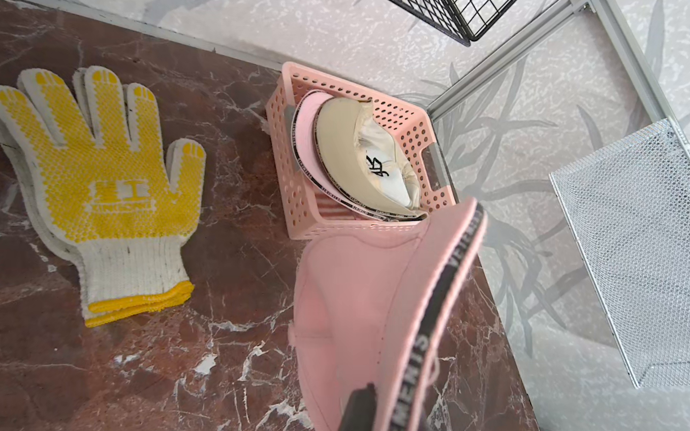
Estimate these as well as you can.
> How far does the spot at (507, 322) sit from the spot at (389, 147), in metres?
0.482
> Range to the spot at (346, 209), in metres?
0.427
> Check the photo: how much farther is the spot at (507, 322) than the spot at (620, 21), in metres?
0.203
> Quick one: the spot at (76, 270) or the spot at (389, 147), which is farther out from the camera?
spot at (389, 147)
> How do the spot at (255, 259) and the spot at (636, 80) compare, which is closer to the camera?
spot at (255, 259)
